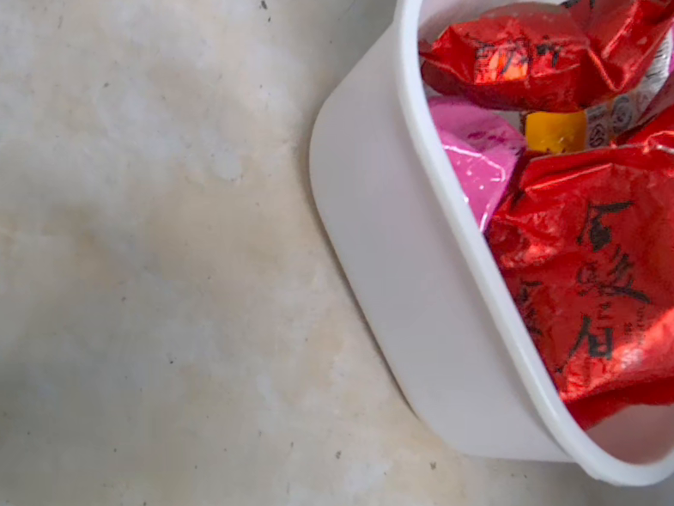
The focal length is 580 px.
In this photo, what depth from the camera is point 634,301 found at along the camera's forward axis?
0.17 metres

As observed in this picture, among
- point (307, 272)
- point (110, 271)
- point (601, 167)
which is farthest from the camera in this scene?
point (307, 272)

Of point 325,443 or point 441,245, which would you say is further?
point 325,443

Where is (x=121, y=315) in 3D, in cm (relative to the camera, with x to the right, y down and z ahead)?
(-6.4, 1.7, 16.1)

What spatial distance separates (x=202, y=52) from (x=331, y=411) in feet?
0.42

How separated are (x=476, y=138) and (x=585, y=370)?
0.232 ft

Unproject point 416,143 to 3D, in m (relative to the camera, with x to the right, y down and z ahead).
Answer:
(0.020, -0.026, 0.162)

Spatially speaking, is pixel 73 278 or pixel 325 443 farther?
pixel 325 443

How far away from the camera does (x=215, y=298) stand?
18.3cm

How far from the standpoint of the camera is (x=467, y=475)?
22.8 centimetres

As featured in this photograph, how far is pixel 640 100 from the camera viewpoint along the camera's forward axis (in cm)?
22.3

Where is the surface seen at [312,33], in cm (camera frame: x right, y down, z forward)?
(-1.2, -8.2, 24.8)

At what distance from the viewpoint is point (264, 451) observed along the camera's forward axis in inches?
6.95

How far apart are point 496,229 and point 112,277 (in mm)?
118

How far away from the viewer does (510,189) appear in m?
0.19

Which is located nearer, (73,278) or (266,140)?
(73,278)

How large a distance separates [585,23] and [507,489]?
16.1 centimetres

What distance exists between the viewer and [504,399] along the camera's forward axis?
0.17 metres

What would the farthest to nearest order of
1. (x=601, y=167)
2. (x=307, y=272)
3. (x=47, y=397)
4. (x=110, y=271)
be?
(x=307, y=272), (x=601, y=167), (x=110, y=271), (x=47, y=397)

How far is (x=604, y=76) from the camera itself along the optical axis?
0.20 m

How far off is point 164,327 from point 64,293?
31 mm

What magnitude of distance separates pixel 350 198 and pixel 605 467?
105 mm

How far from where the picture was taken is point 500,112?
0.21 metres
